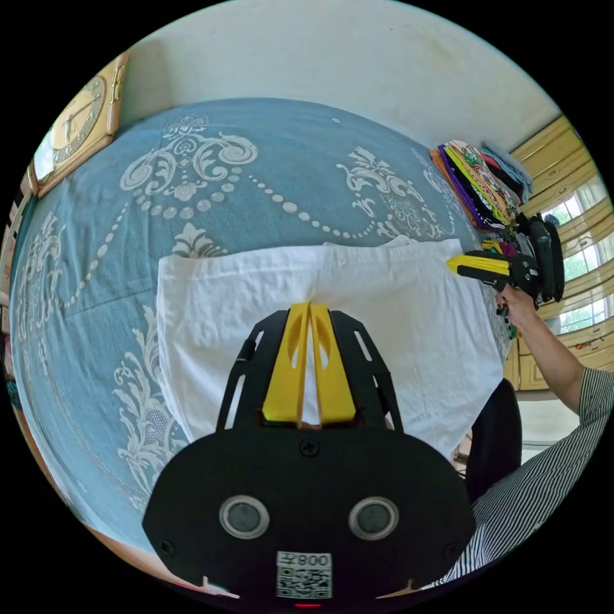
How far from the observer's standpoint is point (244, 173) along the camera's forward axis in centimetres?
33.9

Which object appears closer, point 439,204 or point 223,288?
point 223,288

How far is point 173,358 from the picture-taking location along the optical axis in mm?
217

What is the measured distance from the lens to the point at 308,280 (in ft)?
1.042

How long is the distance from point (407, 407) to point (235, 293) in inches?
16.68

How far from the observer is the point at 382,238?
0.421m

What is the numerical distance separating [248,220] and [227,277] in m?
0.132

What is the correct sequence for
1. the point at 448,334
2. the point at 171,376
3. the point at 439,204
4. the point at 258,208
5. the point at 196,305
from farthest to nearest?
the point at 439,204 > the point at 448,334 > the point at 258,208 > the point at 196,305 > the point at 171,376

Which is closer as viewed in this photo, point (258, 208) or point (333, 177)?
point (258, 208)

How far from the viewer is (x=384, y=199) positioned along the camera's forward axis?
0.468 metres

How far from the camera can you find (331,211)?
1.271 ft

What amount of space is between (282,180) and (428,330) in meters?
0.522

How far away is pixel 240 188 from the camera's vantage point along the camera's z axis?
1.078ft

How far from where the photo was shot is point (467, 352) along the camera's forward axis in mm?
432

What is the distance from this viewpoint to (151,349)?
0.733 feet

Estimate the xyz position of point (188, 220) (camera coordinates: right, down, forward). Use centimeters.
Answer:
(-23.8, -18.1, 28.2)

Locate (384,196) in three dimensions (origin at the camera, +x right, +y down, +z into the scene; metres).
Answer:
(0.239, -0.366, 0.472)

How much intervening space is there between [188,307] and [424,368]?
0.511 m

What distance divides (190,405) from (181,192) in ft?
1.390

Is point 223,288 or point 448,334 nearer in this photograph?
point 223,288

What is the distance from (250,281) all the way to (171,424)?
0.917 ft

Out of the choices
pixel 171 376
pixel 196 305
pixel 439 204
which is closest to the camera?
pixel 171 376

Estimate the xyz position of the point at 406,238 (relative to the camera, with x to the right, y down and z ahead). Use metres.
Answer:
(0.282, -0.213, 0.449)
